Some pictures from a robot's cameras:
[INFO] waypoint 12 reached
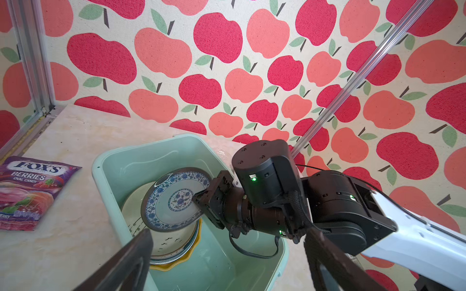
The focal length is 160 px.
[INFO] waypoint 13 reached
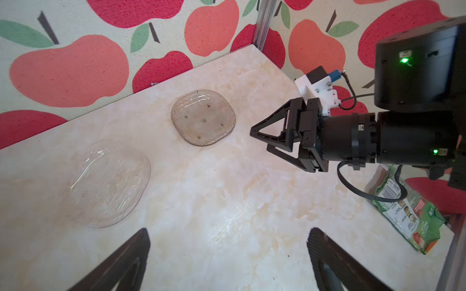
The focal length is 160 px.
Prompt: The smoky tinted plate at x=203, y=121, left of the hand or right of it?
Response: Relative to the gripper, the smoky tinted plate at x=203, y=121 is on the left.

